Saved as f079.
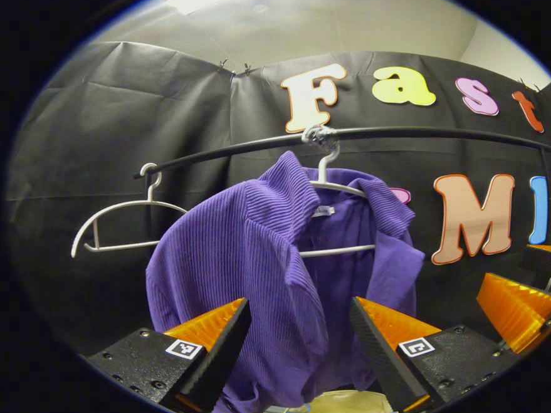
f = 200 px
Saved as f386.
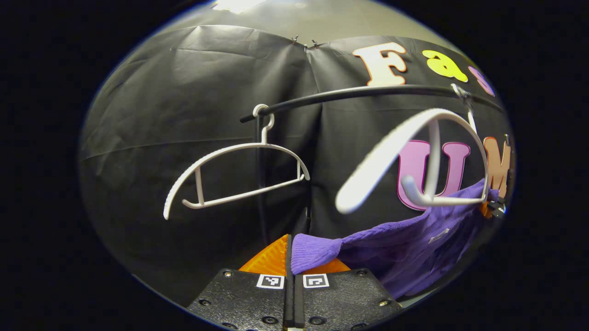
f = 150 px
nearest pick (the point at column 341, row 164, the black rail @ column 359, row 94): The black rail @ column 359, row 94
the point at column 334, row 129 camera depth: 56cm
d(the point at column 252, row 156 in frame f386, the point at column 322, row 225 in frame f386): 42cm
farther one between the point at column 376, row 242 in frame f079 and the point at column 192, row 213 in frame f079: The point at column 376, row 242 in frame f079
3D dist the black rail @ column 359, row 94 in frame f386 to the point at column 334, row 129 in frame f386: 41cm
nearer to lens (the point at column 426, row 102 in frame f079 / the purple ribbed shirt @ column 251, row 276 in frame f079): The purple ribbed shirt @ column 251, row 276 in frame f079
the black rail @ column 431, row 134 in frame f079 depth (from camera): 19cm
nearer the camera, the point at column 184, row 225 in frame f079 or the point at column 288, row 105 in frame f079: The point at column 184, row 225 in frame f079
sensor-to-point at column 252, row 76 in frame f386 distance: 39cm
